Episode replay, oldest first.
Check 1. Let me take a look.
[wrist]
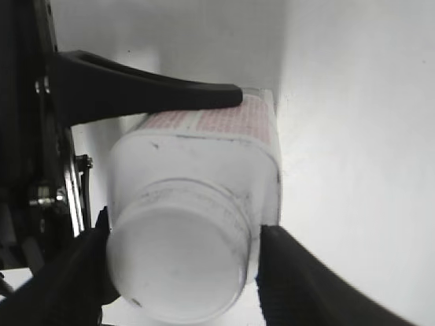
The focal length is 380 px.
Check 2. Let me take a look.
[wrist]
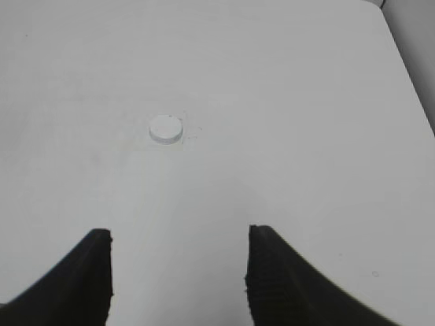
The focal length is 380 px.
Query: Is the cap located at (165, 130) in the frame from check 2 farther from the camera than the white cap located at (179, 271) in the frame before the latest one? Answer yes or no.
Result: yes
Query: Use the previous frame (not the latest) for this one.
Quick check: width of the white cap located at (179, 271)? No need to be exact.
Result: 3cm
